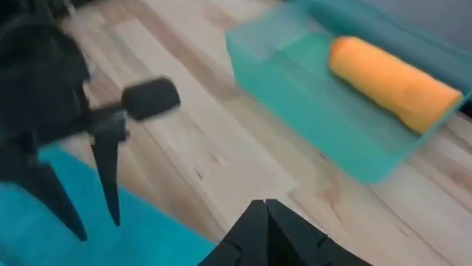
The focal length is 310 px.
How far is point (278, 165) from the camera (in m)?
0.347
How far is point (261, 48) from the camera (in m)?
0.443
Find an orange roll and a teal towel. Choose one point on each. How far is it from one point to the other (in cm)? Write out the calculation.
Orange roll: pixel (403, 89), depth ≈ 35.2 cm
Teal towel: pixel (34, 254), depth ≈ 30.2 cm
Gap across the image ≈ 43.1 cm
Depth gap = 35.2 - 30.2 = 5.0 cm
Total distance = √(gap across the image² + depth gap²) = √(43.1² + 5.0²) = 43.4 cm
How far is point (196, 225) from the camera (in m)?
0.311
